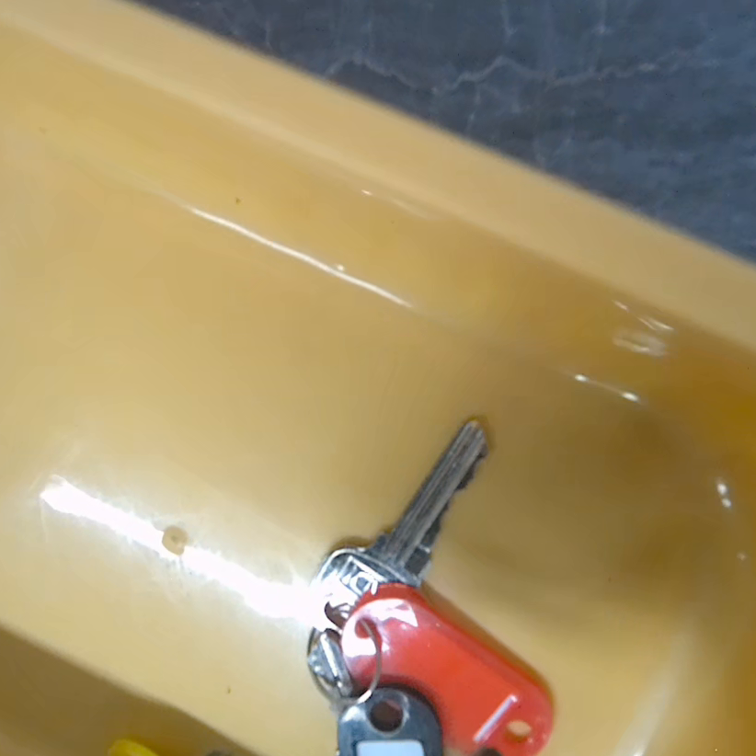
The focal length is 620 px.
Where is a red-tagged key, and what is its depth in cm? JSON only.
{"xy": [494, 706], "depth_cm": 12.9}
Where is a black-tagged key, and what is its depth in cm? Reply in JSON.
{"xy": [390, 733], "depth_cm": 13.1}
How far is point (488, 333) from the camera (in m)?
0.12
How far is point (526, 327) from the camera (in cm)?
11.5
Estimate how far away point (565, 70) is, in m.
0.11
